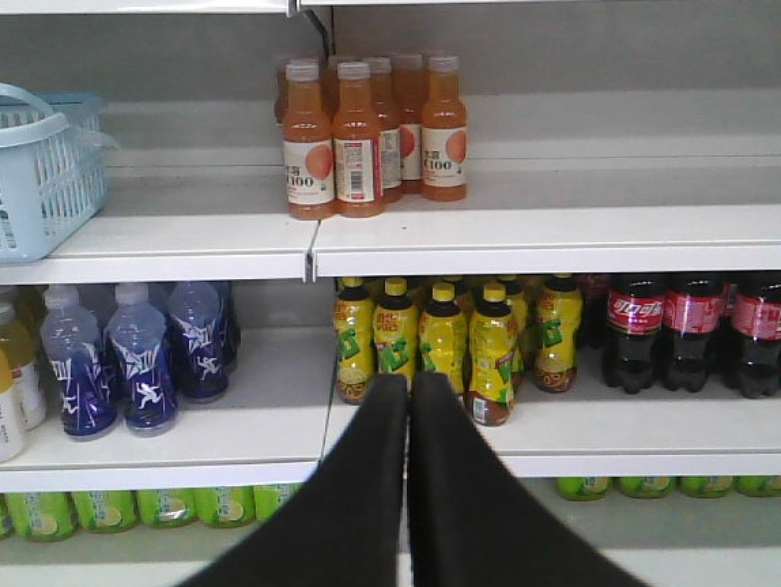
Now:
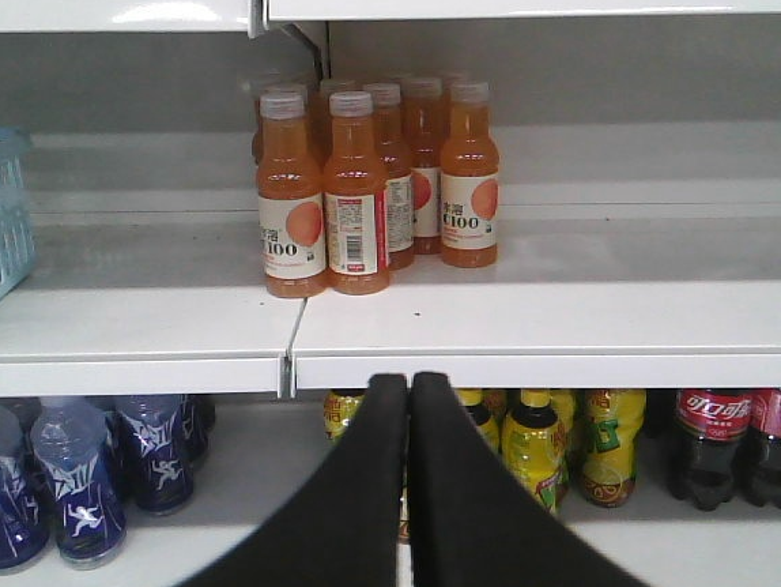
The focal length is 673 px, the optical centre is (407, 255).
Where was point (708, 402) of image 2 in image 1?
[629, 304]
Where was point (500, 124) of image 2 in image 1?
[467, 93]
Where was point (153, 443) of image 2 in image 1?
[198, 342]
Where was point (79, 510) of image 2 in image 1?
[144, 387]
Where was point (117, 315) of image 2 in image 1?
[179, 230]
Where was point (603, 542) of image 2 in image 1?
[549, 417]
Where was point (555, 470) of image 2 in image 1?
[510, 350]
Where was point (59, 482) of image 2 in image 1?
[130, 364]
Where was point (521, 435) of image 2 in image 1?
[484, 323]
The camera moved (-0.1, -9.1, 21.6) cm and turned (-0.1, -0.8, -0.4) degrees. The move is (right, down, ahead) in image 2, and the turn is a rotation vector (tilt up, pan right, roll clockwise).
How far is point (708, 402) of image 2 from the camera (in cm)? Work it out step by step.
Match in image 1: (629, 304)
Lens distortion: small
With the camera's turn undone = (629, 304) rotated by (0.1, 0.8, 0.4) degrees = (639, 305)
Parallax in y = 305 - 402 = -97 px
Pixels from centre = 305 - 255 = 50 px
Depth = (focal length * move down - pixels from centre * move ahead) / parallax = (673 * (-9.1) - 50 * 21.6) / (-97) = (-6124.3 - 1080) / (-97) = -7204.3 / (-97) = 74.3 cm
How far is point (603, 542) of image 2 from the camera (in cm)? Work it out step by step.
Match in image 1: (549, 417)
Lens distortion: small
With the camera's turn undone = (549, 417) rotated by (0.1, 0.8, 0.4) degrees = (558, 417)
Parallax in y = 417 - 542 = -125 px
Pixels from centre = 417 - 255 = 162 px
Depth = (focal length * move down - pixels from centre * move ahead) / parallax = (673 * (-9.1) - 162 * 21.6) / (-125) = (-6124.3 - 3499.2) / (-125) = -9623.5 / (-125) = 77.0 cm
